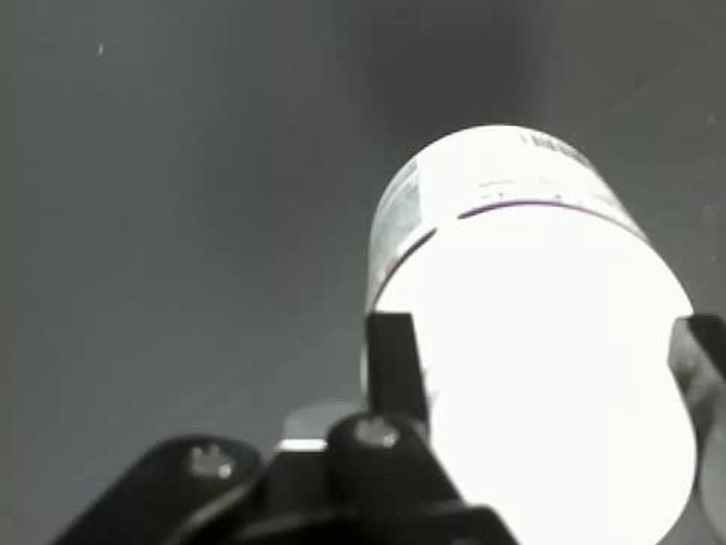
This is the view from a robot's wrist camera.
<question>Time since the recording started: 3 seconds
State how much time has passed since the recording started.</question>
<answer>3 seconds have passed since the recording started.</answer>
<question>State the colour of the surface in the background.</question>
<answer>The background surface is dark grey.</answer>
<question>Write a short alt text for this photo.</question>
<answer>Gripper around a white labelled container</answer>
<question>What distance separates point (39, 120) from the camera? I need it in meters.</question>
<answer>0.346 meters</answer>
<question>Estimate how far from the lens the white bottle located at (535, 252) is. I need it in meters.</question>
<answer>0.172 meters</answer>
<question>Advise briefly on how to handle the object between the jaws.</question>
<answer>Grip its sides gently and evenly</answer>
